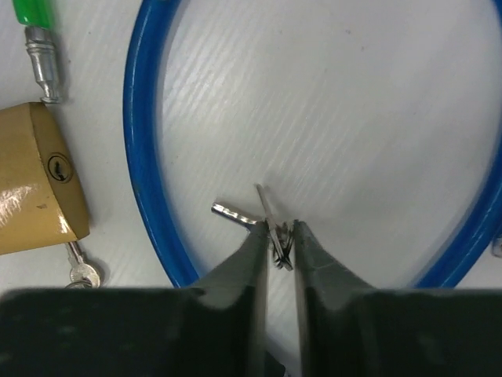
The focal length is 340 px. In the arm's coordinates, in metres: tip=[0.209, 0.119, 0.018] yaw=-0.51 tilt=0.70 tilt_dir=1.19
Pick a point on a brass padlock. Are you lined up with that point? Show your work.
Brass padlock: pixel (17, 184)
Spot straight below the gripper: (285, 219)
Gap right in the image: about -0.124 m
Gap up in the image: about 0.018 m
Image right, in the arm's axes = (cos(yaw), sin(yaw)) = (cos(-0.51), sin(-0.51)) = (0.873, -0.488)
Image up, in the arm's axes = (-sin(yaw), cos(yaw)) = (0.488, 0.873)
Move = gap right * image right + gap up * image up = -0.124 * (0.873, -0.488) + 0.018 * (0.488, 0.873) = (-0.099, 0.076) m
Target = tip + move = (0.209, 0.119) + (-0.099, 0.076) = (0.110, 0.195) m
Distance to move = sqrt((-0.099)^2 + 0.076^2) = 0.125 m
Lined up (within 0.02 m)? 0.125 >= 0.02, so no
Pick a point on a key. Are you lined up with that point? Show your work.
Key: pixel (85, 272)
Spot straight below the gripper: (285, 219)
Gap right in the image: about -0.108 m
Gap up in the image: about -0.033 m
Image right, in the arm's axes = (cos(yaw), sin(yaw)) = (cos(-0.51), sin(-0.51)) = (0.873, -0.488)
Image up, in the arm's axes = (-sin(yaw), cos(yaw)) = (0.488, 0.873)
Move = gap right * image right + gap up * image up = -0.108 * (0.873, -0.488) + (-0.033) * (0.488, 0.873) = (-0.110, 0.024) m
Target = tip + move = (0.209, 0.119) + (-0.110, 0.024) = (0.099, 0.143) m
Distance to move = sqrt((-0.110)^2 + 0.024^2) = 0.113 m
Lined up (within 0.02 m)? 0.113 >= 0.02, so no
